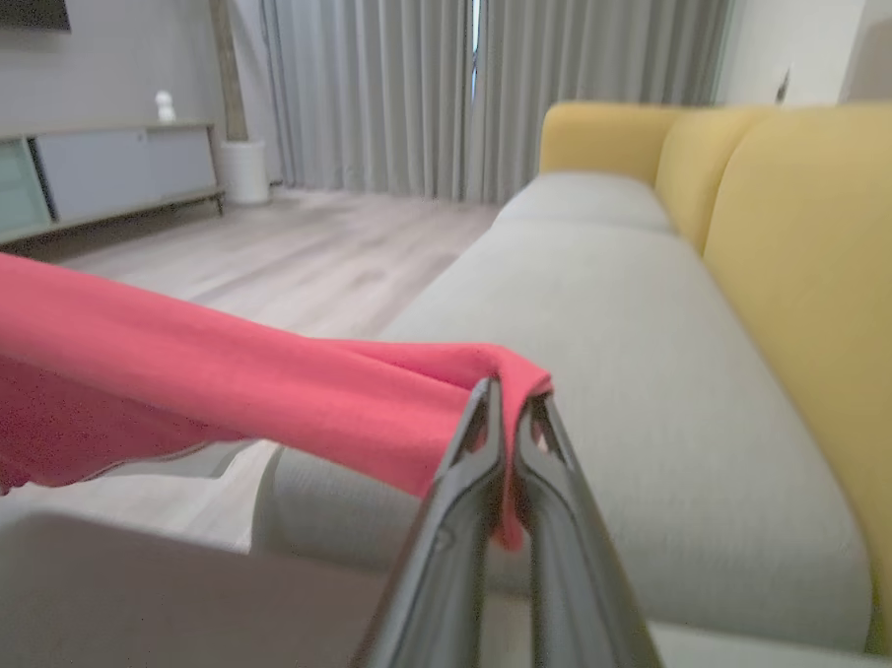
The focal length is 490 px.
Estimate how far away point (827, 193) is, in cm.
65.3
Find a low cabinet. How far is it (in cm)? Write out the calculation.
Location: (51, 176)
Opposite edges: (41, 133), (49, 230)
Size in pixels = sqrt((49 - 41)^2 + (230 - 133)^2) = 97 px
Physical size: about 35.3 cm
Depth = focal length * physical size / size in pixels = 490 * 35.3 / 97 = 178.3 cm
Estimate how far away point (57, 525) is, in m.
0.330
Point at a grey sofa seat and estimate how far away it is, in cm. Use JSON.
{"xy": [621, 354], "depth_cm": 60.1}
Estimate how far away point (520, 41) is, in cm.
302.1
